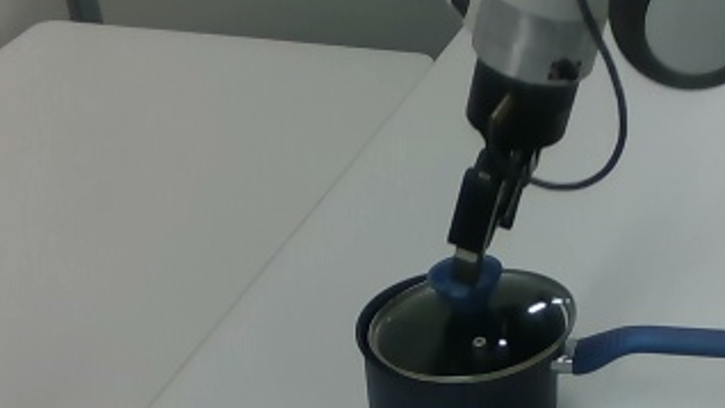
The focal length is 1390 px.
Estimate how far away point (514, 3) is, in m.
0.911
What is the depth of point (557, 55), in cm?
92.3
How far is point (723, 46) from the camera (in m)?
0.809
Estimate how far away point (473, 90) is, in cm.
97.7
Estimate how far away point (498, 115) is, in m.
0.964
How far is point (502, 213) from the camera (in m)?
1.002
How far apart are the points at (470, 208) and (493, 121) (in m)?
0.062
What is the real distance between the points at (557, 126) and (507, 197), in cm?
6.3
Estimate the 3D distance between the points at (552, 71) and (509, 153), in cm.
7.2
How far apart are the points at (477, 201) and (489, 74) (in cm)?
8.8
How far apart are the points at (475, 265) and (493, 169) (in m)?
0.082
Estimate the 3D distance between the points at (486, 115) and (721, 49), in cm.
20.5
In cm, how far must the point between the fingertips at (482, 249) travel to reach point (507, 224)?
4.4
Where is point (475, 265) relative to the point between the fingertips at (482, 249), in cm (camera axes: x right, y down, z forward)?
-0.8, 1.6, -5.0
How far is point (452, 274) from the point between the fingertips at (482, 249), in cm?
5.7
